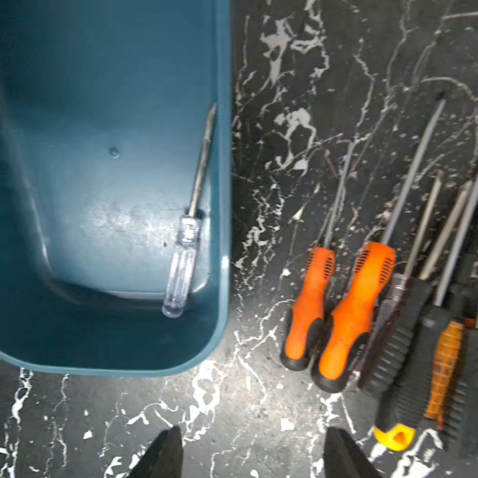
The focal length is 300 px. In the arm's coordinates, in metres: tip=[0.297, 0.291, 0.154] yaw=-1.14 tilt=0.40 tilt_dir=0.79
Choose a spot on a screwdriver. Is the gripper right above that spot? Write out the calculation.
Screwdriver: at (187, 241)
Where the gripper would land: (283, 326)
Offset right in the picture: about -0.070 m
Offset up in the picture: about 0.059 m
Picture right, in the arm's axes = (cos(yaw), sin(yaw)) = (cos(-1.14), sin(-1.14)) = (0.418, -0.909)
Picture up, in the arm's axes = (-sin(yaw), cos(yaw)) = (0.909, 0.418)
Move = offset right * picture right + offset up * picture up = -0.070 * (0.418, -0.909) + 0.059 * (0.909, 0.418) = (0.024, 0.088) m
Goal = tip + move = (0.297, 0.291) + (0.024, 0.088) = (0.321, 0.379) m
Length of the move = sqrt(0.024^2 + 0.088^2) = 0.091 m
Lined up (within 0.02 m)? 0.091 >= 0.02, so no
